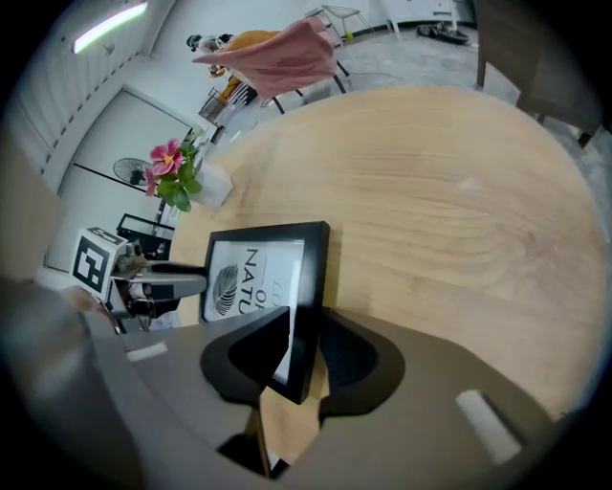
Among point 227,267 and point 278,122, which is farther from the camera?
point 278,122

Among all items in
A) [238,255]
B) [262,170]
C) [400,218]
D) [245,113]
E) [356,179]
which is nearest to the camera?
[400,218]

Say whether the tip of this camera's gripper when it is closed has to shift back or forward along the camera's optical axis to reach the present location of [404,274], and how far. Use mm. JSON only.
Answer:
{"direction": "back", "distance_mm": 24}

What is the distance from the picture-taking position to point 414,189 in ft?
0.29

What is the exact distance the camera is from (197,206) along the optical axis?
0.35m

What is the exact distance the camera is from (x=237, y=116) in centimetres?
224.1

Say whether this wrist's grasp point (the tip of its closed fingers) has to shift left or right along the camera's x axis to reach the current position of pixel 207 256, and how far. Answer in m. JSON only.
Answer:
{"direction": "left", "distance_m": 0.154}

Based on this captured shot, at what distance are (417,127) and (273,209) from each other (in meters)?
0.17

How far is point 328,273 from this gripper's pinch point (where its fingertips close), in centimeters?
3.8

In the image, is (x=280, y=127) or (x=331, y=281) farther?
(x=280, y=127)

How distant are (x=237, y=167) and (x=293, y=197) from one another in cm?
19.1

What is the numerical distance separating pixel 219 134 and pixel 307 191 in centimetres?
404.0

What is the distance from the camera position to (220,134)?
2.57 m

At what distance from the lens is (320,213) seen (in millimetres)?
129

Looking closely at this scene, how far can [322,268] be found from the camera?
111 mm

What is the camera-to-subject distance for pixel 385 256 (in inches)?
3.61

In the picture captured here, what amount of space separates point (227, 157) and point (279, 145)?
0.718ft

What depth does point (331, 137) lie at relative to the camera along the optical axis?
0.14 metres

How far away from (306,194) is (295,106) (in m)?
1.57

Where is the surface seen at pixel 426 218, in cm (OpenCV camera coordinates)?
(8.4, -1.5, 8.2)

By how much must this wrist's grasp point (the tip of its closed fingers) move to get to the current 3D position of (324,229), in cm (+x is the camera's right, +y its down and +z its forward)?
(2.3, -6.2, 1.0)

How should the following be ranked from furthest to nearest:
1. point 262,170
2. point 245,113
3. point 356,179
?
point 245,113 > point 262,170 > point 356,179

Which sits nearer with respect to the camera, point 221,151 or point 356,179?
point 356,179

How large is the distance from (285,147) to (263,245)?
5.63 inches

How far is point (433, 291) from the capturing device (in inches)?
2.76

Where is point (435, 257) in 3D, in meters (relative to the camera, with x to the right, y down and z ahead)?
(0.085, 0.011, 0.075)

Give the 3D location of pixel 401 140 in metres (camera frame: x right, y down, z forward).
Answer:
(0.086, -0.091, 0.100)
